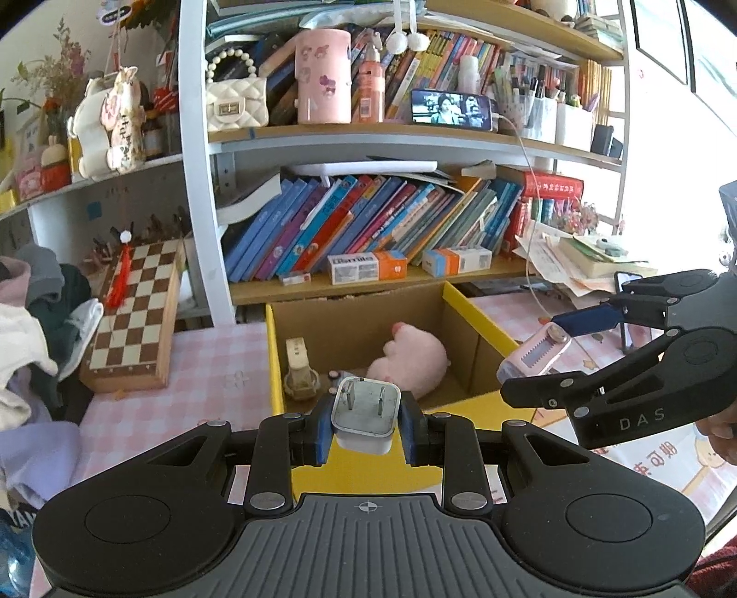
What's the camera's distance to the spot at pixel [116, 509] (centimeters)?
Looks like 4.7 centimeters.

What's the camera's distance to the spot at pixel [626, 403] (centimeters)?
Looks like 10.2 centimeters.

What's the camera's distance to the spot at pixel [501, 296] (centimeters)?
Looks like 67.0 centimeters.

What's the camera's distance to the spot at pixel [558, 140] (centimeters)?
Looks like 56.1 centimeters.

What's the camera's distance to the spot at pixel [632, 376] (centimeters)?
Looks like 12.1 centimeters.

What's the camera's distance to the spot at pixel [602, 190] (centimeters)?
Looks like 71.3 centimeters.

